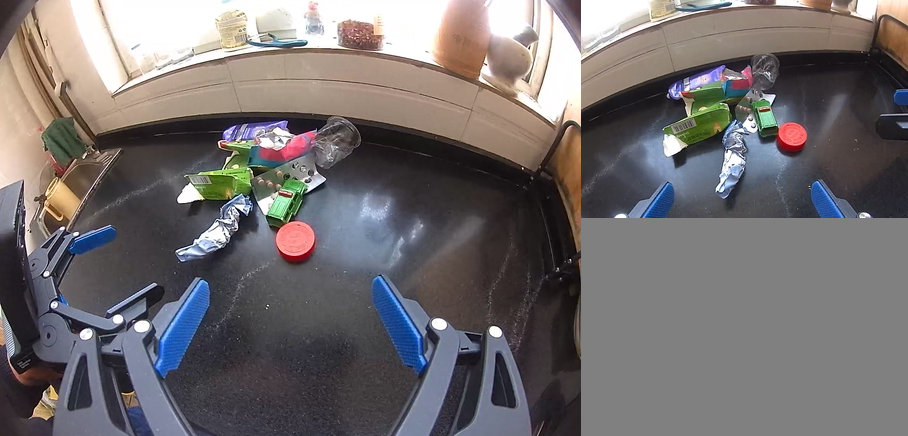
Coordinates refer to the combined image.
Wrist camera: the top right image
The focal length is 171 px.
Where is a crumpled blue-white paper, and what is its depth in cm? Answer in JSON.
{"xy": [732, 159], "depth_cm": 23.7}
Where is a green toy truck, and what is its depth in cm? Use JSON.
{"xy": [765, 118], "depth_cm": 28.6}
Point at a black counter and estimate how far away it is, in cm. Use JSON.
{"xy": [837, 120], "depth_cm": 30.9}
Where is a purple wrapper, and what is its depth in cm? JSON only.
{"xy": [698, 81], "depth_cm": 35.3}
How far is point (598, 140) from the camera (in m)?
0.312
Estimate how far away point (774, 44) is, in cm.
39.6
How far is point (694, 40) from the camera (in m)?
0.336
